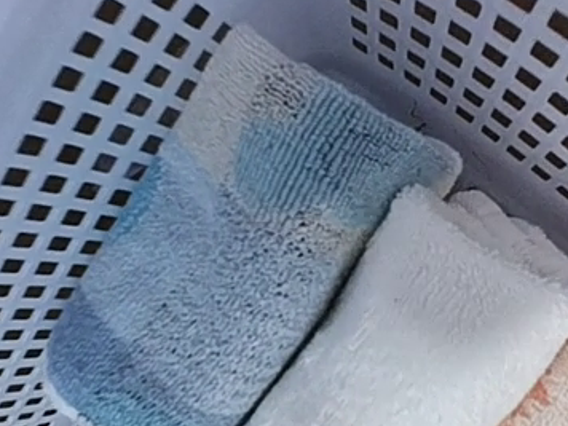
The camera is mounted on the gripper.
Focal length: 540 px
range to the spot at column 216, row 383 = 6 in
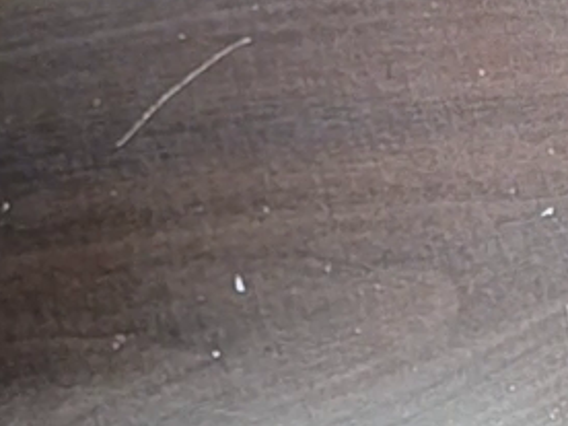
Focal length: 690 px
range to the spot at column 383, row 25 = 9 in
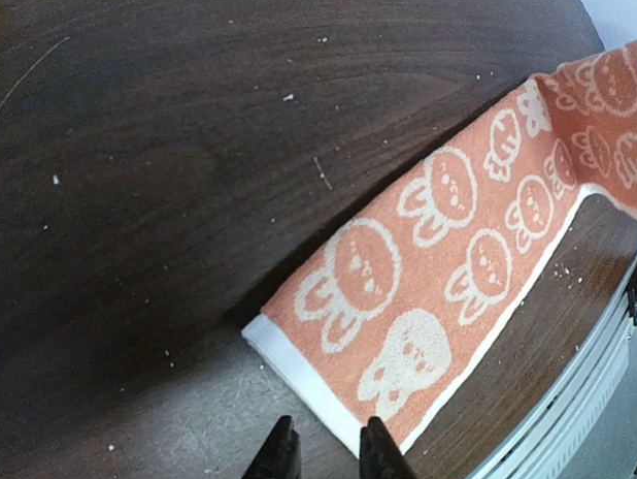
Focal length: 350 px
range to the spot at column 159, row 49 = 6 in
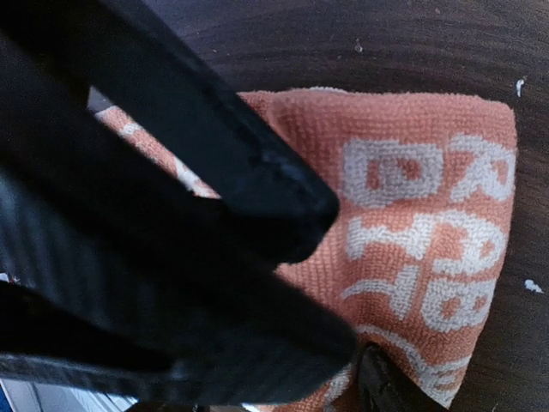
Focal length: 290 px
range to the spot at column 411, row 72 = 4 in
